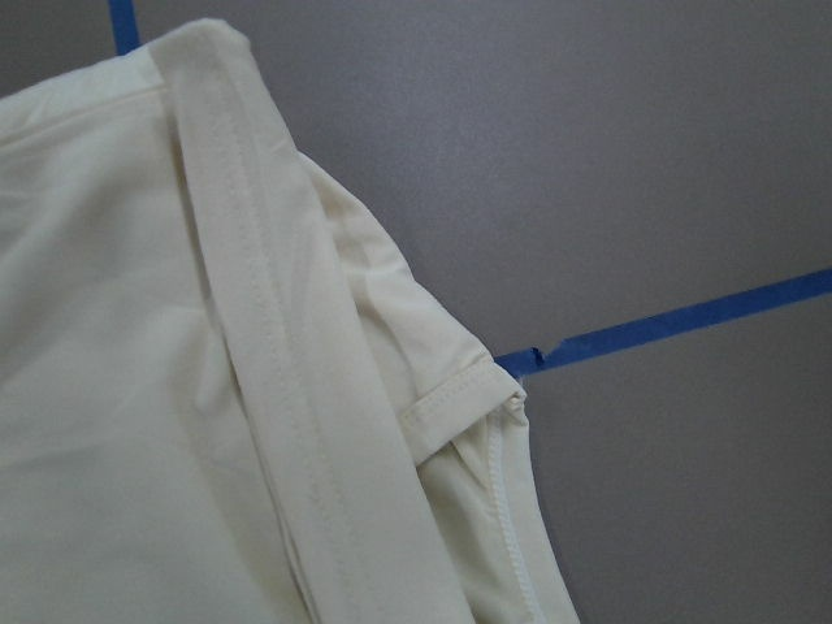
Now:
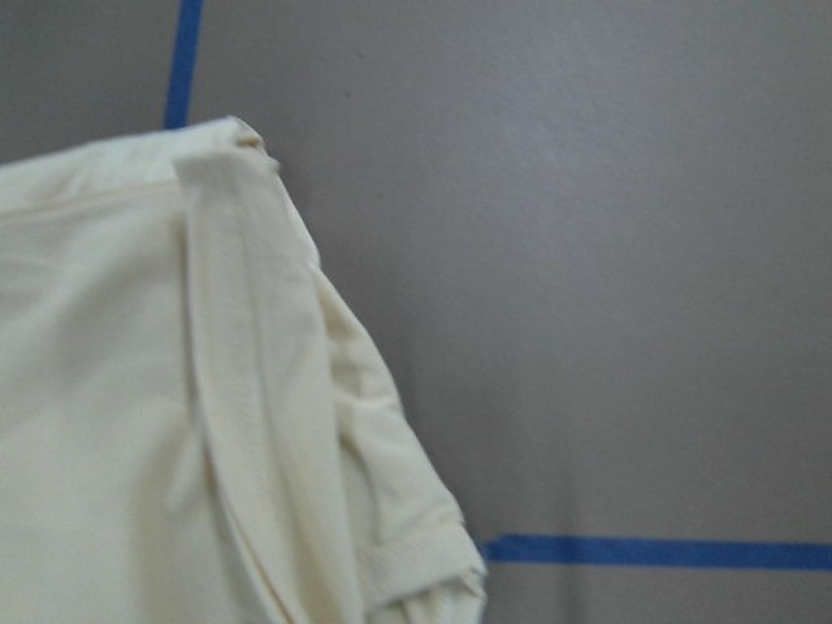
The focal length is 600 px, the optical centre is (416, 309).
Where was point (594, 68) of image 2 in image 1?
out of view
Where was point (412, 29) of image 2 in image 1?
out of view
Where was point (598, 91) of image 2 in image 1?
out of view
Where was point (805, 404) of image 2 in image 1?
out of view
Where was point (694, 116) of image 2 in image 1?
out of view
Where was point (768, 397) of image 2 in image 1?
out of view
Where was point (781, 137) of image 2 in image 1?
out of view
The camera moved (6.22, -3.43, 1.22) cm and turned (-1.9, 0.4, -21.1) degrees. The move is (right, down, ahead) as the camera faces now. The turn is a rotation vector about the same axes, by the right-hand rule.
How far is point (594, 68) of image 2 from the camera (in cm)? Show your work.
Same point in image 1: out of view, so can't triangulate
Estimated depth ≈ 28.5 cm
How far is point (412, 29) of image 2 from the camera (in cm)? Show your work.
Same point in image 1: out of view, so can't triangulate
Estimated depth ≈ 27.6 cm
